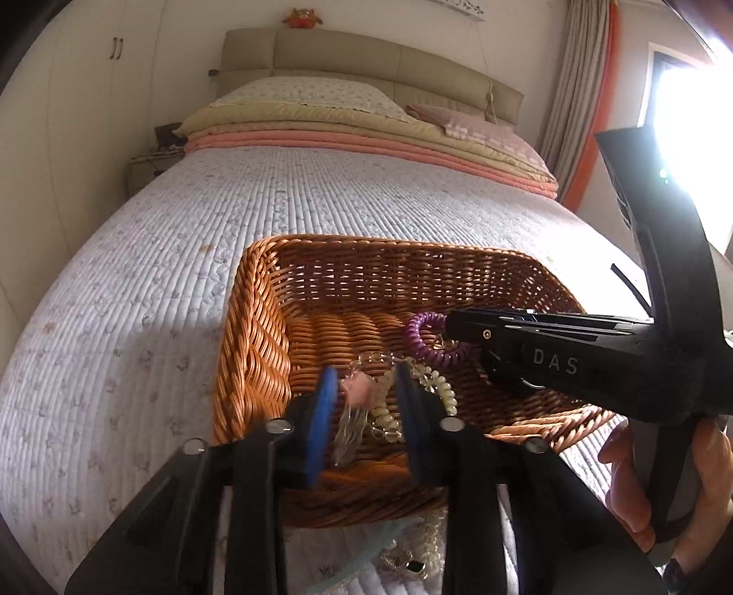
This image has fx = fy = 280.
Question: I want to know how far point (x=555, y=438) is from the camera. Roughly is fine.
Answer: About 11 cm from the camera.

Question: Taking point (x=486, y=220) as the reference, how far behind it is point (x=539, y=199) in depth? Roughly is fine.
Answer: It's 51 cm farther away.

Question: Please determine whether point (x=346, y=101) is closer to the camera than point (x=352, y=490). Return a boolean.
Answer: false

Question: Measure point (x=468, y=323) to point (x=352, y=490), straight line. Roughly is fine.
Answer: Looks like 11 cm.

